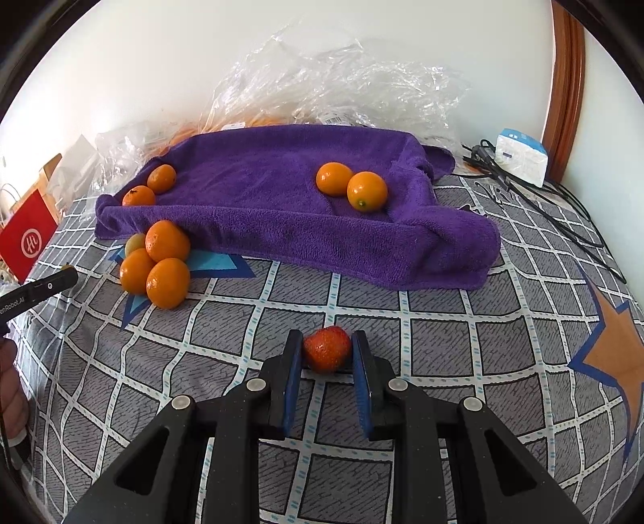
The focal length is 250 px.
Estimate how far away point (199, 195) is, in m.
0.234
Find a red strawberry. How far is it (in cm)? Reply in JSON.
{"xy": [326, 355], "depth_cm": 10.3}
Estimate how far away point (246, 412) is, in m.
0.062
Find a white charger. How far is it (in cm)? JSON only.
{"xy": [521, 155], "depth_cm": 24.9}
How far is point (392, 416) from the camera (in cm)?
6.6
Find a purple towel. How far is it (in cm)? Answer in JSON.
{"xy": [262, 194], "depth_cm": 22.3}
